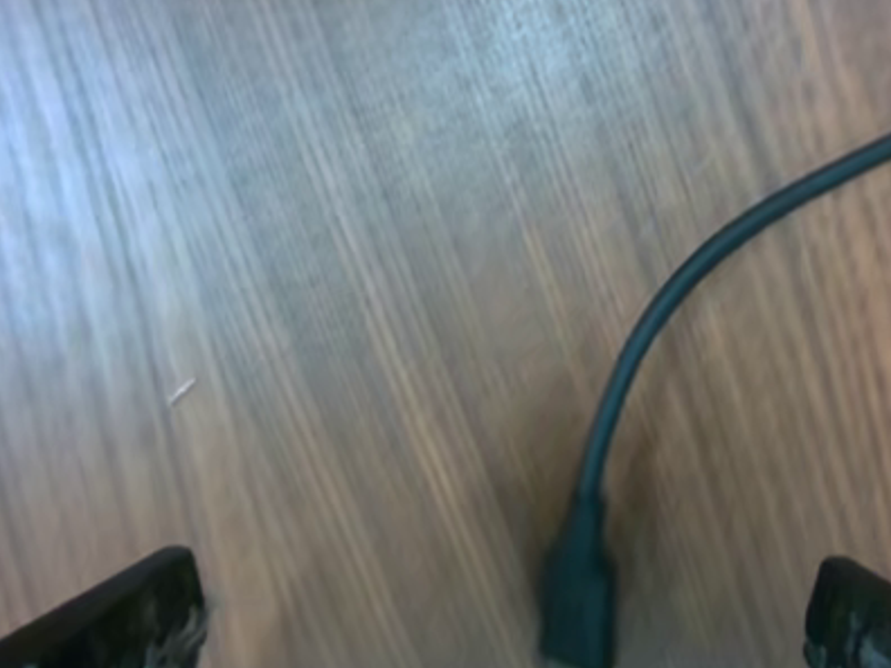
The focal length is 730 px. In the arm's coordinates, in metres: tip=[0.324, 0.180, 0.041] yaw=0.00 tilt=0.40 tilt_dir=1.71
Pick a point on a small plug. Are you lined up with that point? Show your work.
Small plug: pixel (574, 594)
Spot straight below the gripper: (526, 484)
Offset right in the image ≈ 0.010 m
Offset up in the image ≈ -0.023 m
Image right, in the arm's axes = (cos(yaw), sin(yaw)) = (cos(0.00), sin(0.00)) = (1.000, 0.000)
Image up, in the arm's axes = (-sin(yaw), cos(yaw)) = (0.000, 1.000)
Move = offset right * image right + offset up * image up = 0.010 * (1.000, 0.000) + (-0.023) * (0.000, 1.000) = (0.010, -0.023) m
Goal = tip + move = (0.324, 0.180) + (0.010, -0.023) = (0.334, 0.157) m
Length of the move = sqrt(0.010^2 + (-0.023)^2) = 0.025 m
Lined up (within 0.02 m)? 0.025 >= 0.02, so no
